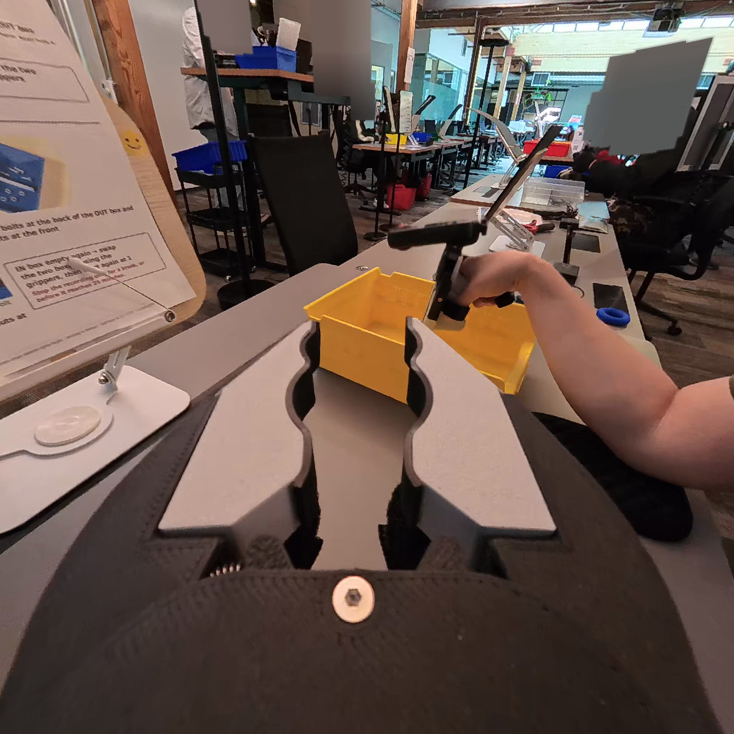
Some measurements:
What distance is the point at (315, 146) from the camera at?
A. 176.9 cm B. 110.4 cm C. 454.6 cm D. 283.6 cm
B.
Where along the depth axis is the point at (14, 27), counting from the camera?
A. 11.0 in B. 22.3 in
A.
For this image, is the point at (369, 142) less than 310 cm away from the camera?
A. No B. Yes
A.
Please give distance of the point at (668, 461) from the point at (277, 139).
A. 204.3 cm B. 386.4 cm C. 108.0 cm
C.
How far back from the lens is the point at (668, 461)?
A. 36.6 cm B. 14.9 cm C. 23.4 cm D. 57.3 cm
A.
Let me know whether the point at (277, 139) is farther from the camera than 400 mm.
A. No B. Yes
B.
